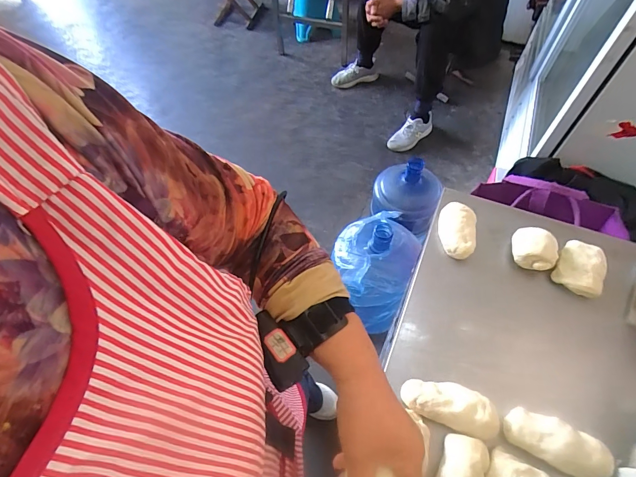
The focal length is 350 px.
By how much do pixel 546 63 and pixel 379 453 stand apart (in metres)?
1.71

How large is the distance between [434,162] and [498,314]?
1.32 metres

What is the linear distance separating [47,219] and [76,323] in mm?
51

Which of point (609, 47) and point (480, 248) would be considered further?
point (609, 47)

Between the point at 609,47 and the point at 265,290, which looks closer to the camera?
the point at 265,290

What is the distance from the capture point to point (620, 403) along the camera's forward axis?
457mm

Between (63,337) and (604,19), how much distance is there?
6.031ft

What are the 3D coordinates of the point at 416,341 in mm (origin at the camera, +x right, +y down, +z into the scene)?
(140, 147, 506)

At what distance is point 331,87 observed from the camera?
206.0cm

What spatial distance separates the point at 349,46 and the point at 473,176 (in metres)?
1.32

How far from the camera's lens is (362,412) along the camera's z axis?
0.975 feet

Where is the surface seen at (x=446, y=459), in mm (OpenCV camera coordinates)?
(150, 257, 412)

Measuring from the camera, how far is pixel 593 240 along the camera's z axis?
0.58 metres

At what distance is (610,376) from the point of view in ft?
1.56

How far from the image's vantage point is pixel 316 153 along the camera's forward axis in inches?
70.81

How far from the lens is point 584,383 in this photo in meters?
0.47

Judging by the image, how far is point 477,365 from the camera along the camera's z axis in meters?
0.48

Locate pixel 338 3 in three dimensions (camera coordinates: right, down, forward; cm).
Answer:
(11.2, -126.7, 190.7)

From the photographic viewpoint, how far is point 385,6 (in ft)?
4.83

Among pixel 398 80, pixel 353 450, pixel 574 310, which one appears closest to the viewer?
pixel 353 450

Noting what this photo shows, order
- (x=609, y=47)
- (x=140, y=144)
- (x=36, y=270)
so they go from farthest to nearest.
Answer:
1. (x=609, y=47)
2. (x=140, y=144)
3. (x=36, y=270)

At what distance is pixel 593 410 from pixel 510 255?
0.23 m

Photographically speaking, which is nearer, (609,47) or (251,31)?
(609,47)
